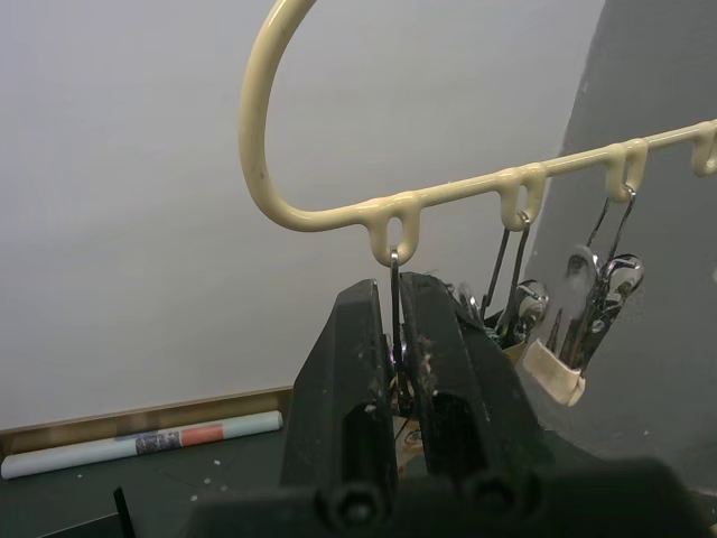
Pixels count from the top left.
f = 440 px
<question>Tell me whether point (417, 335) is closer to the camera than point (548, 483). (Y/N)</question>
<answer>N</answer>
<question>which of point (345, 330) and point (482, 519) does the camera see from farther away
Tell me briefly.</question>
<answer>Between point (345, 330) and point (482, 519), the one lying at greater depth is point (345, 330).</answer>
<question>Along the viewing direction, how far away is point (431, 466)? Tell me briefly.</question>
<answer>The distance from the camera to point (431, 466) is 6.6 cm.</answer>
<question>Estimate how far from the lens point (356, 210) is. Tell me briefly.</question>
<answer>Looking through the camera, point (356, 210) is about 12.0 cm away.</answer>
